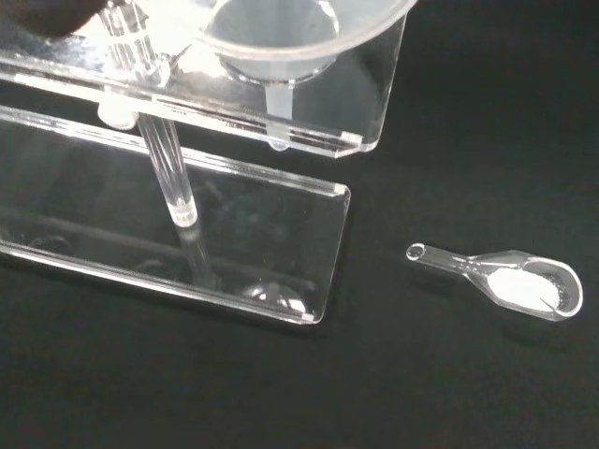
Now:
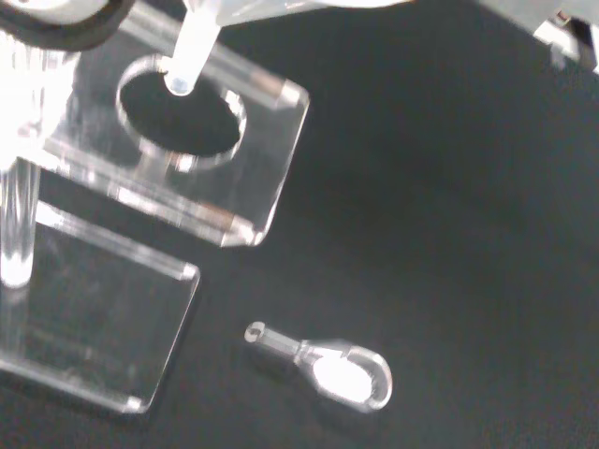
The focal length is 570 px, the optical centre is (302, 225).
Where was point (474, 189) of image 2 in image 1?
out of view
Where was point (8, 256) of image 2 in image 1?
[173, 203]
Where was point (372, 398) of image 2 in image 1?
[562, 305]
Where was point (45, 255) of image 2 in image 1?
[206, 195]
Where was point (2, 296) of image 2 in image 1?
[179, 236]
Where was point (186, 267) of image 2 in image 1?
[336, 187]
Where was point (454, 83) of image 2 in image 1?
out of view
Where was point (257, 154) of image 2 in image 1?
[362, 58]
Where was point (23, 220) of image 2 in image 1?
[175, 169]
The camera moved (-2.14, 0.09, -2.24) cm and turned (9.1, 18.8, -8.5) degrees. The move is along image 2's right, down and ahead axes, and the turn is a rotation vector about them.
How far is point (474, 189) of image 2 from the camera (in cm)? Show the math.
Same point in image 1: out of view, so can't triangulate
Depth ≈ 56.1 cm
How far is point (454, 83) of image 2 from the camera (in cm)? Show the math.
Same point in image 1: out of view, so can't triangulate
Depth ≈ 63.9 cm
